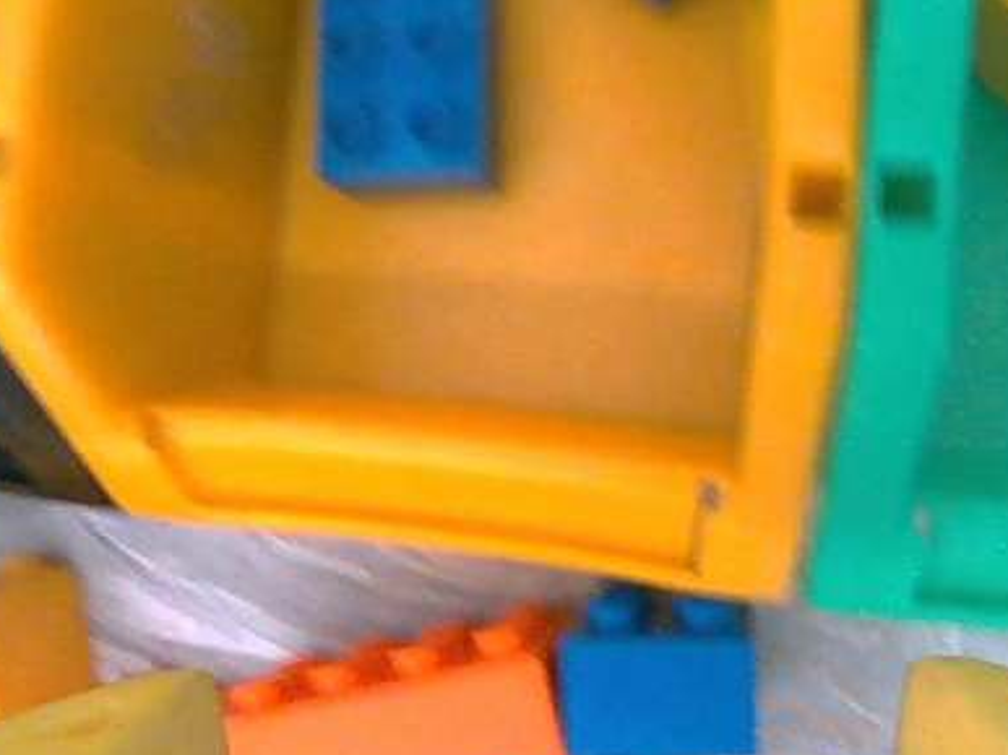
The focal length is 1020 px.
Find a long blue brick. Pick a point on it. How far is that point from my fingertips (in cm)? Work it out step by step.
Where the fingertips would meet: pixel (562, 714), depth ≈ 9.3 cm
Long blue brick: pixel (410, 16), depth ≈ 18.9 cm
Forward = object depth − fingertip depth = 18.9 − 9.3 = 9.6 cm
Right of the fingertips ≈ -2.7 cm
Down from the fingertips ≈ -9.4 cm
Straight-line distance = √(forward² + right² + down²) = √(9.6² + (-2.7)² + (-9.4)²) = 13.7 cm
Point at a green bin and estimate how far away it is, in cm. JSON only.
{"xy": [925, 225], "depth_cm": 11.4}
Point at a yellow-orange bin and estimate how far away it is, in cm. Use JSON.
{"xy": [834, 95], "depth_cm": 11.9}
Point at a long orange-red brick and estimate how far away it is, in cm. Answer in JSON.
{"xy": [397, 722], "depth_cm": 17.4}
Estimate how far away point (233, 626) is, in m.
0.215
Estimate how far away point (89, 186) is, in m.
0.155
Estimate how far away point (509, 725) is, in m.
0.170
